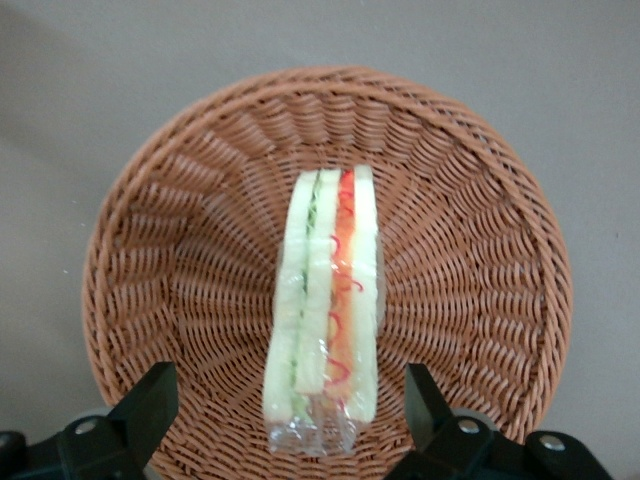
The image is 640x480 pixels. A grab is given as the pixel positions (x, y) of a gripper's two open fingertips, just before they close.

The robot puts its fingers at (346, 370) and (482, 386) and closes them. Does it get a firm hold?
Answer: No

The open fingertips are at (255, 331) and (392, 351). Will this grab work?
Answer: Yes

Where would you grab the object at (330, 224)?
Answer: [[256, 278], [399, 291]]

